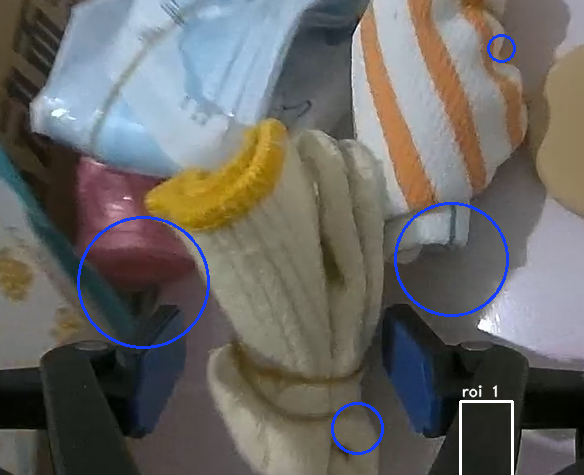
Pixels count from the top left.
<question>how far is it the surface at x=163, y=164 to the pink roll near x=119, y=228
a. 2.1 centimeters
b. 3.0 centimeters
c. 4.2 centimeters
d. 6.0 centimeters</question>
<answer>c</answer>
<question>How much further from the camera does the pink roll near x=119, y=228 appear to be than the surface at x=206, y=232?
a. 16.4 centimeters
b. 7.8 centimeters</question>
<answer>b</answer>
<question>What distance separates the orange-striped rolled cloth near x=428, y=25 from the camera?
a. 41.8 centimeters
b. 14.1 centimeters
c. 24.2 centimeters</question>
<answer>b</answer>
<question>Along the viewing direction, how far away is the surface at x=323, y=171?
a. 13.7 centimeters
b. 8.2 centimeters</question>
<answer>a</answer>
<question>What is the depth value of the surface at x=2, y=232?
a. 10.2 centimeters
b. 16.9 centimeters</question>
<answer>b</answer>
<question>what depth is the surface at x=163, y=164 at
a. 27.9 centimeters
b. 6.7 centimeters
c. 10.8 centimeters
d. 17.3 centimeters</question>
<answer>d</answer>
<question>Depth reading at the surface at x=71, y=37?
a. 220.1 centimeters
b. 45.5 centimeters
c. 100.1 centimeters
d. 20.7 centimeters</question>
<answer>d</answer>
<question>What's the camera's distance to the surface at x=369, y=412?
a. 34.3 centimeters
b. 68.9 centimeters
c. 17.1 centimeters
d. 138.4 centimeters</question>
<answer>c</answer>
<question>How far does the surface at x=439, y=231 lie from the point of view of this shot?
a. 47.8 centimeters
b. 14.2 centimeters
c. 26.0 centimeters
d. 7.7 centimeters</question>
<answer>b</answer>
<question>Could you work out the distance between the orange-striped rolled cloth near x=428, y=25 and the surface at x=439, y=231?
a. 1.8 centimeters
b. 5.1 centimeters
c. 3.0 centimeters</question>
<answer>b</answer>
